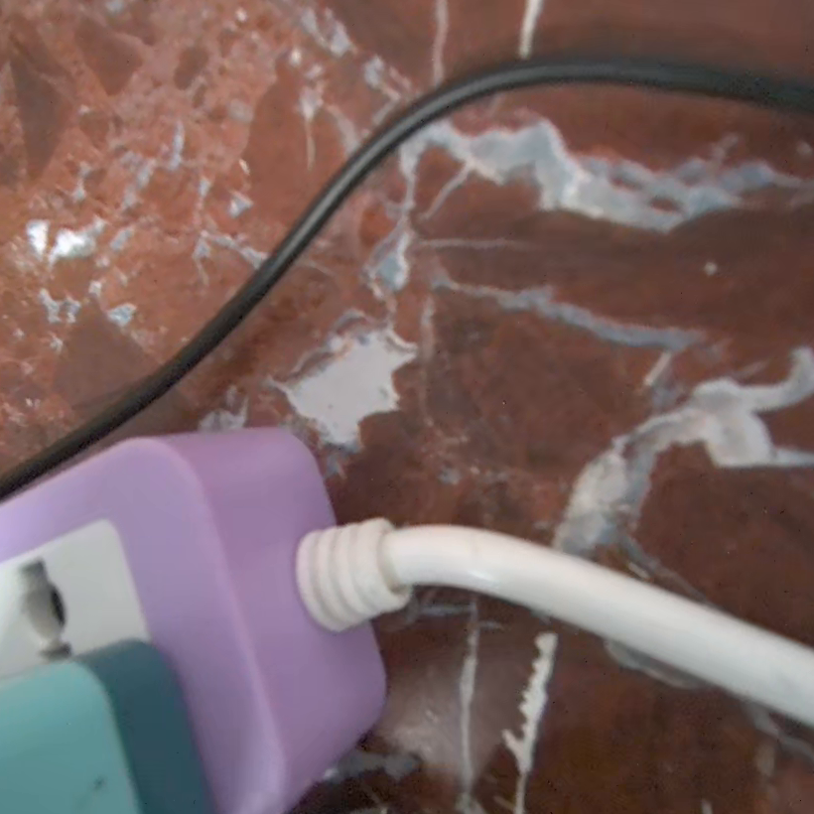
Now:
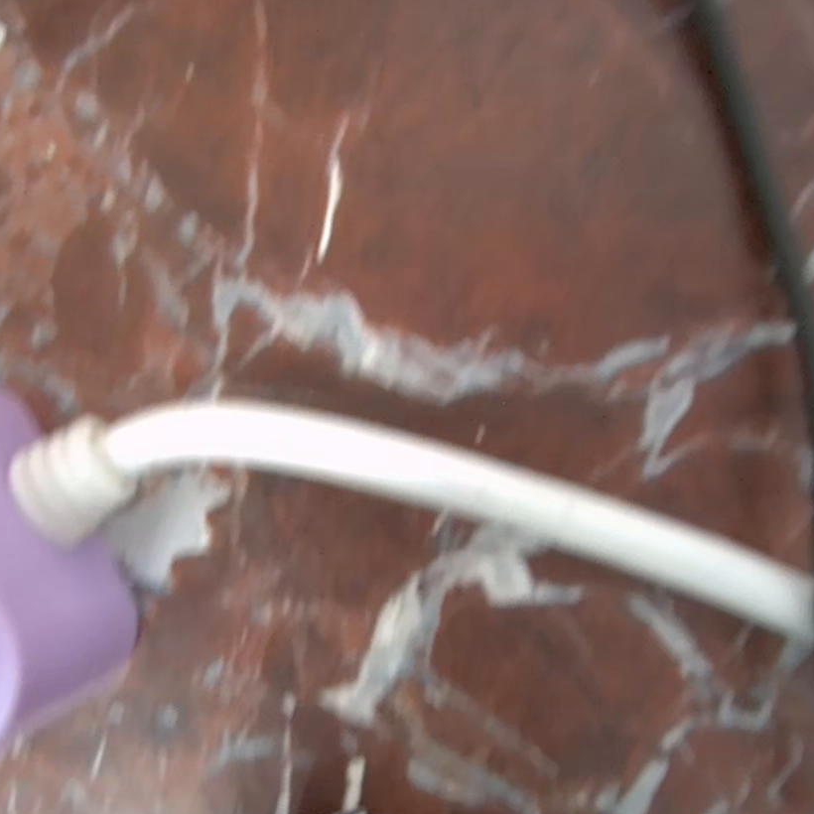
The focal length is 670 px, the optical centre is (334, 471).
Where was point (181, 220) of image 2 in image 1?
[366, 65]
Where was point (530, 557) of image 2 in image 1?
[769, 416]
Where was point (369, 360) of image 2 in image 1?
[574, 191]
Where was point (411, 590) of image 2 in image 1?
[616, 454]
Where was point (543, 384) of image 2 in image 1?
[804, 193]
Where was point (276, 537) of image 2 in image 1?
[464, 398]
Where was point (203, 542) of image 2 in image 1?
[391, 404]
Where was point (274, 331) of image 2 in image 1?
[465, 170]
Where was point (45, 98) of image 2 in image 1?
out of view
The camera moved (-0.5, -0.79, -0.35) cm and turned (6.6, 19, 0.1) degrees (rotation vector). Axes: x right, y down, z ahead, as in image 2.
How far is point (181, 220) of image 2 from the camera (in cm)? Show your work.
In image 1: (366, 65)
Lens distortion: small, but non-square pixels can throw off triangulation
Estimated depth: about 10.4 cm
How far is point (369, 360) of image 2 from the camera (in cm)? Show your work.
In image 1: (574, 191)
Lens distortion: small, but non-square pixels can throw off triangulation
Estimated depth: about 10.1 cm
